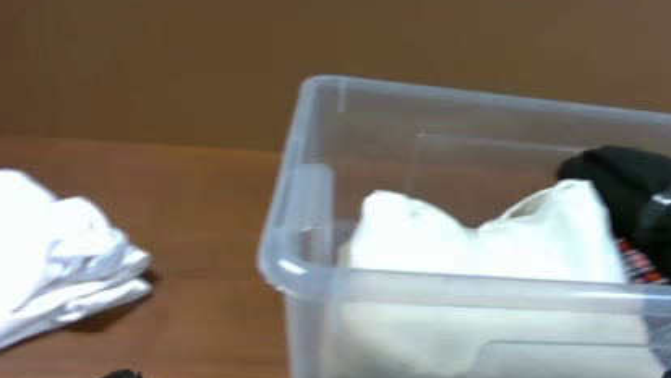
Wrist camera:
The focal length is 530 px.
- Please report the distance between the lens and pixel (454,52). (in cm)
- Around 55.8 cm.
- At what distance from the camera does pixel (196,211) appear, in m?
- Around 0.493 m.
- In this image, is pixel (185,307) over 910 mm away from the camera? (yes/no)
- No.
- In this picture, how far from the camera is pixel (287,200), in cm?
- Around 24.1 cm.
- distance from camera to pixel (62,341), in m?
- Around 0.343 m.
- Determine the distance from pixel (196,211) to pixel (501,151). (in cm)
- Around 27.7 cm.
